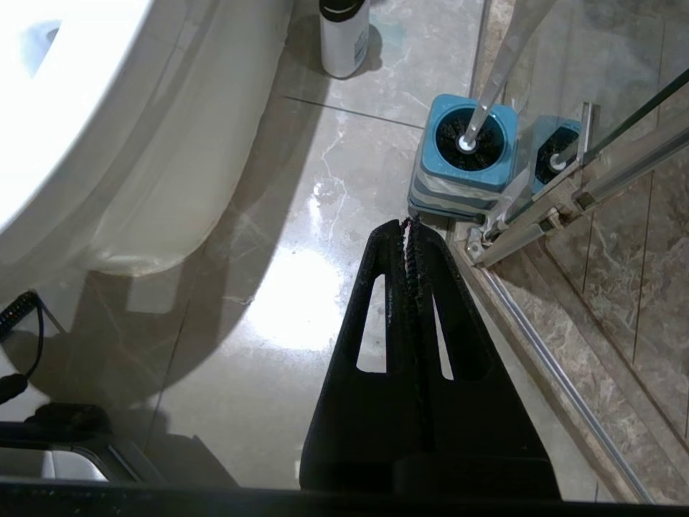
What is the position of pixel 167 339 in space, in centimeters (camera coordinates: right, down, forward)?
(-23.6, 10.6, 62.0)

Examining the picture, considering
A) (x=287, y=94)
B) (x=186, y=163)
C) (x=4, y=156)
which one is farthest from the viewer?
(x=287, y=94)

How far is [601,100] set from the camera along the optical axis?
1.073 ft

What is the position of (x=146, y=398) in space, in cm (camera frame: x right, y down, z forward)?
(-25.8, 18.1, 60.5)

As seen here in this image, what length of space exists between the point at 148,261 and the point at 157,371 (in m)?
0.147

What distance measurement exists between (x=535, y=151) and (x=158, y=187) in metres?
0.377

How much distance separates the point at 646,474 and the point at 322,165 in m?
0.570

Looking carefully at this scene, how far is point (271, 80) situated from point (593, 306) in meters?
0.546

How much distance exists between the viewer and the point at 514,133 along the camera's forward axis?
506 mm

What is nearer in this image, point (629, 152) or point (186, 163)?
point (629, 152)

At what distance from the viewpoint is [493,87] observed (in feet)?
1.318

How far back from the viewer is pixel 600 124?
0.324m

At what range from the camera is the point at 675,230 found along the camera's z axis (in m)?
0.633

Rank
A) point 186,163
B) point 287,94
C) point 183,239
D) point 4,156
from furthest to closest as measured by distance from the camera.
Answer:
point 287,94 → point 183,239 → point 186,163 → point 4,156

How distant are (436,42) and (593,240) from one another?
1.257ft

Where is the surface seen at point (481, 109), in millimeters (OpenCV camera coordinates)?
(131, -145, 451)

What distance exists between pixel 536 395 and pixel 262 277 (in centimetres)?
39.8

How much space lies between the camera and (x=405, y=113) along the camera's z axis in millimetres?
696

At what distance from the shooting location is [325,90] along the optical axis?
68.5 cm

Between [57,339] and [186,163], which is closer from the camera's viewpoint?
[186,163]

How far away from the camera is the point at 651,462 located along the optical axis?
1.808 ft

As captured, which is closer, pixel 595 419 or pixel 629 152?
pixel 629 152

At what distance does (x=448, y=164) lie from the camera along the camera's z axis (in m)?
0.514
